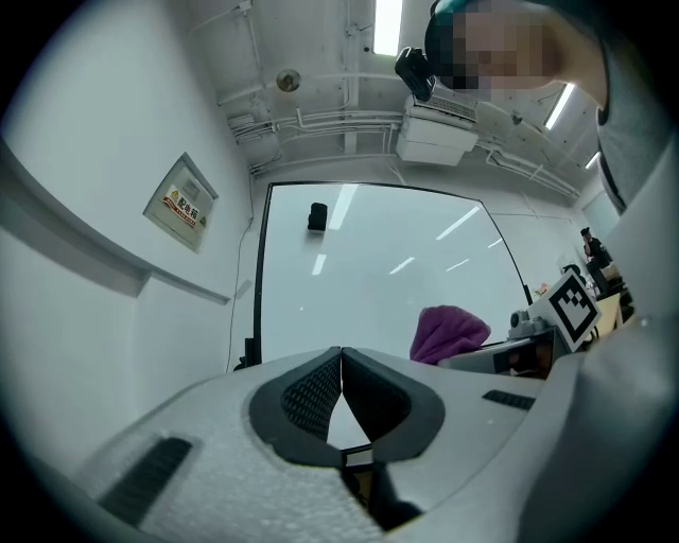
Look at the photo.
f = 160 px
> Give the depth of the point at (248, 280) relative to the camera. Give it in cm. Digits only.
127.7
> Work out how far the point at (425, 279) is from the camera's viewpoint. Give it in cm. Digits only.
49.2
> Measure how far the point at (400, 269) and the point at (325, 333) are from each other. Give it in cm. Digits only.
30.2
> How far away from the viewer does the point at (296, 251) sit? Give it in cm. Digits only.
47.9
